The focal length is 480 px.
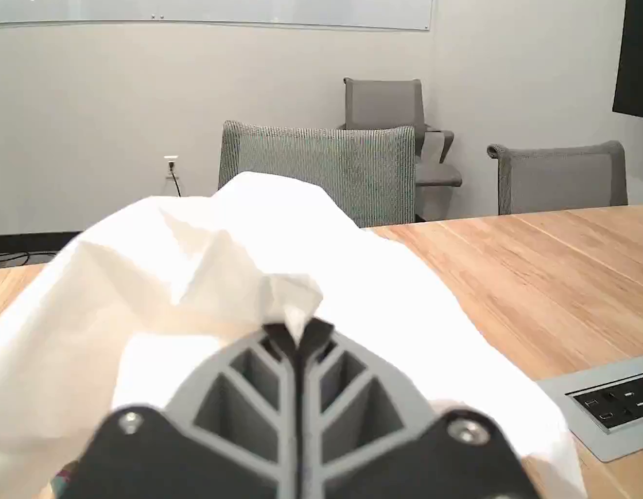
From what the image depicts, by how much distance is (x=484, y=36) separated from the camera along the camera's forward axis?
203.9 centimetres

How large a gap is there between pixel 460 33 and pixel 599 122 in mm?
991

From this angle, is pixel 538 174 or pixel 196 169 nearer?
pixel 538 174

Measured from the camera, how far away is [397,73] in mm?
2523

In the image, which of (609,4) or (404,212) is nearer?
(404,212)

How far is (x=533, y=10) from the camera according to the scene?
5.641 ft

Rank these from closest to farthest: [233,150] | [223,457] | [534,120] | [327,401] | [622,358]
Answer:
[223,457]
[327,401]
[622,358]
[233,150]
[534,120]

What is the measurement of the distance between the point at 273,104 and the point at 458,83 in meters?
0.950

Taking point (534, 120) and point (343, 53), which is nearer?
point (534, 120)

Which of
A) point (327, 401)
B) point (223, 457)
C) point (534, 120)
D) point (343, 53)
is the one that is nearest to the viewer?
point (223, 457)

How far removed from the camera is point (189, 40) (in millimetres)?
2194

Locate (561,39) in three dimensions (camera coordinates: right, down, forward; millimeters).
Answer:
(879, -751, 1607)

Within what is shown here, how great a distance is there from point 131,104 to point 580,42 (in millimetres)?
1985

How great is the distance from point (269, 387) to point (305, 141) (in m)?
1.003

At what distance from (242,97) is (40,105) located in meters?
1.007

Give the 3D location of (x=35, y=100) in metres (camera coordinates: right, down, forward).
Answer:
(-1.399, -0.711, 2.110)

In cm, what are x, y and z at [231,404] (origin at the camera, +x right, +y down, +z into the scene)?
(-1.8, 3.2, 9.6)

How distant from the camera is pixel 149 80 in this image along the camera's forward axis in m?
2.219

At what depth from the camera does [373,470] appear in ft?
0.241

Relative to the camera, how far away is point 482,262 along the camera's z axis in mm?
807

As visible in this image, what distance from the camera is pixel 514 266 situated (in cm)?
79.1

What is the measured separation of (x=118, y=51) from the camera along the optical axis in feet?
6.982

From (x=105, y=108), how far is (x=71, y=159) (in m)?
0.321
